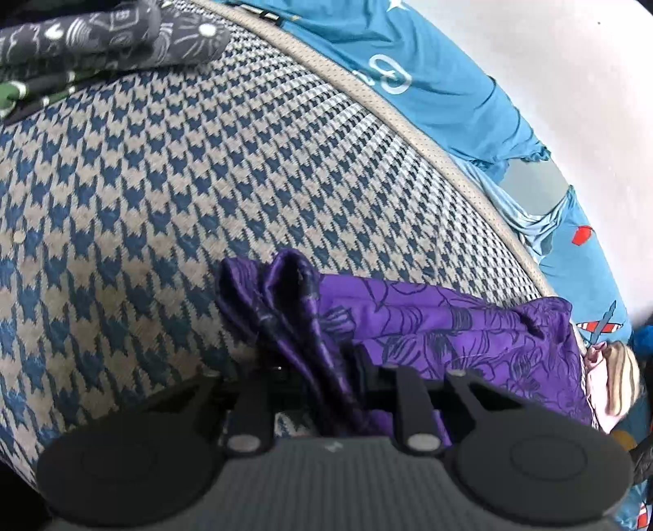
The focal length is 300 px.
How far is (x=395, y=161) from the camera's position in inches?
13.70

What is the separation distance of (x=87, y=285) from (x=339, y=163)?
242mm

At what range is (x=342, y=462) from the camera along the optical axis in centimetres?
5.5

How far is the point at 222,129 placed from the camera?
0.218 m

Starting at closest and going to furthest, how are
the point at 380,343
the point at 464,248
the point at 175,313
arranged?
the point at 175,313, the point at 380,343, the point at 464,248

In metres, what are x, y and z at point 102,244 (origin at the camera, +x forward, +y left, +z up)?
(0.127, 0.123, 0.019)

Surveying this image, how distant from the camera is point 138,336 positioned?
12.3 cm

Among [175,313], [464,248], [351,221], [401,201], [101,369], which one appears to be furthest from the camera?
[464,248]

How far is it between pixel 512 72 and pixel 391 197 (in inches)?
15.79

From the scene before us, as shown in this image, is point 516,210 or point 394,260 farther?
point 516,210

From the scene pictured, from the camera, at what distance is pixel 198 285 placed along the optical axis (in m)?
0.155

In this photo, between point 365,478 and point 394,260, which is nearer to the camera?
point 365,478

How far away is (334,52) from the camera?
36.3cm

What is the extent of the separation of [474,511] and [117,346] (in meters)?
0.148

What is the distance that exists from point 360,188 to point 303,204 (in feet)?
0.248

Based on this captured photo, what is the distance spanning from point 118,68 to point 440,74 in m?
0.424

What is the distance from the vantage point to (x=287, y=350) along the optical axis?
0.398ft

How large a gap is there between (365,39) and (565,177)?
0.431 metres

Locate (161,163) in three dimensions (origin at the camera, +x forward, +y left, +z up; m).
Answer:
(0.171, 0.116, 0.079)

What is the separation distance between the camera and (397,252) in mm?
276

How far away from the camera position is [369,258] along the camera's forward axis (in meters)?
0.252

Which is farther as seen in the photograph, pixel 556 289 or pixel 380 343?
pixel 556 289

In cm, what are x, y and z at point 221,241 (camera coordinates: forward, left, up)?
(17.6, 6.8, 2.4)
